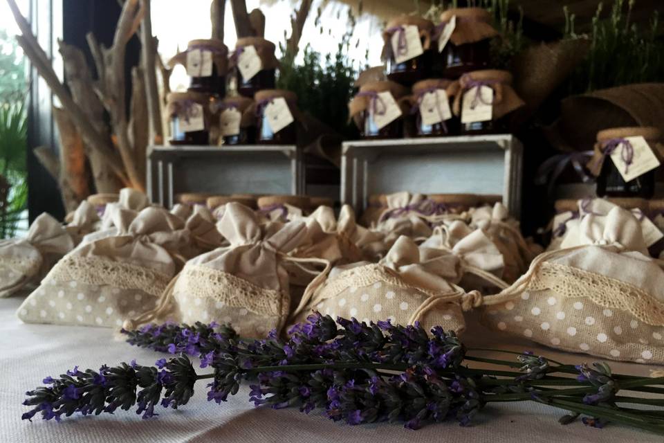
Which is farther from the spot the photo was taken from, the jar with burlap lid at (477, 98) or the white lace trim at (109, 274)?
The farther one is the jar with burlap lid.
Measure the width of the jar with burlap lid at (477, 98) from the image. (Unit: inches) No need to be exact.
It's about 2 inches across.
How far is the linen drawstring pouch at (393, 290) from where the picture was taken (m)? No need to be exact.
Its depth is about 0.47 meters.
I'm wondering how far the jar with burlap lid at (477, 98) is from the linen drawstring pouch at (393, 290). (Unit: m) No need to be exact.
Around 0.29 meters.
